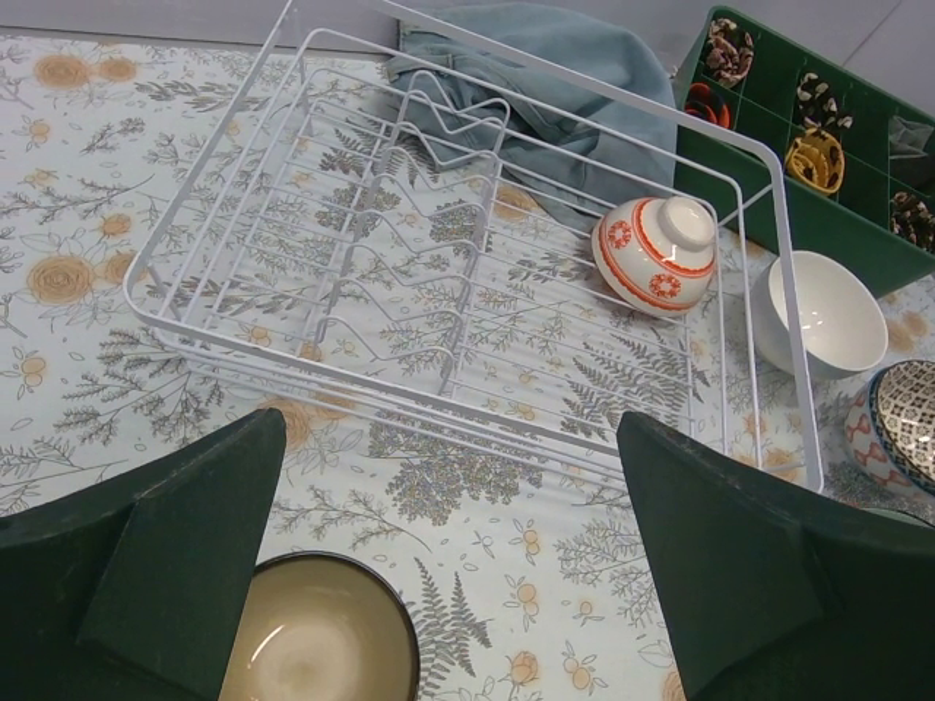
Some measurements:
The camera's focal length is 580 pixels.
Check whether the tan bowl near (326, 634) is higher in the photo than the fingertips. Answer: no
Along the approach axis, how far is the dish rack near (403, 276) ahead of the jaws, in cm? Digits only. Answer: 26.1
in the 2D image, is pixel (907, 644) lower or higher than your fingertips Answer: lower
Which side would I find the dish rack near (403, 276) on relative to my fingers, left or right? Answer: left
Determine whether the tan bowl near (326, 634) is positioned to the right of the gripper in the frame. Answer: no
